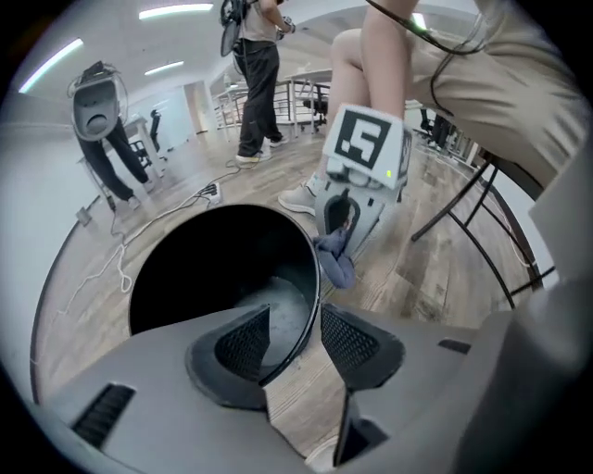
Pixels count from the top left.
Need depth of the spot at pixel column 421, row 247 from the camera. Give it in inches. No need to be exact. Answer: Maybe 16 in.
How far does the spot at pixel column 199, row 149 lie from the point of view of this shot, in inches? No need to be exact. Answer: Estimated at 72 in.
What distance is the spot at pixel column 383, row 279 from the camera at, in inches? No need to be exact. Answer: About 14 in from the camera.
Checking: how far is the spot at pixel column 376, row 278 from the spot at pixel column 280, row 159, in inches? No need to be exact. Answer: Straight line: 41 in.
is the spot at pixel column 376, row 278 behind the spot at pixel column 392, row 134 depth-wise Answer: yes
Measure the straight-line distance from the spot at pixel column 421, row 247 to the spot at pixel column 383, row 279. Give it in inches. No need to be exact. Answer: I'd say 9 in.
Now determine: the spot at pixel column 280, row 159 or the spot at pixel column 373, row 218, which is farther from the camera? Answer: Looks like the spot at pixel column 280, row 159.
